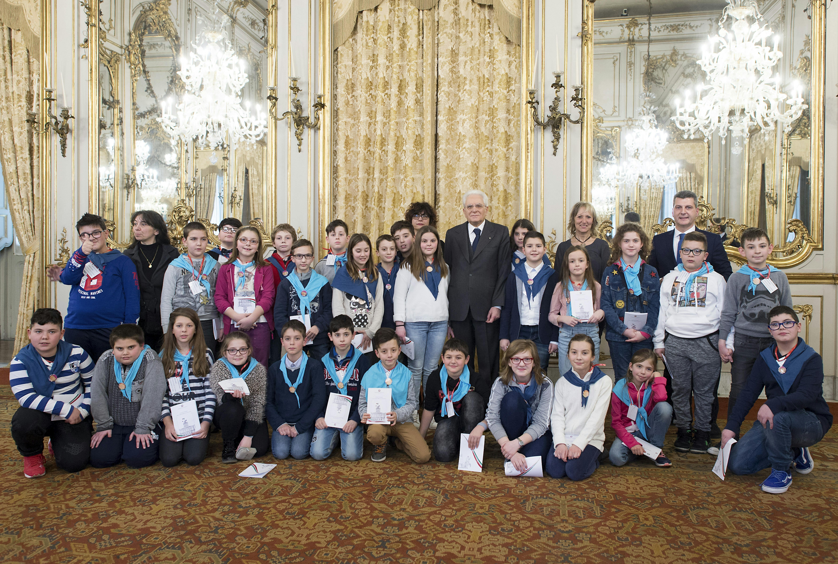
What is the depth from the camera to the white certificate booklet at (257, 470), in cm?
293.4
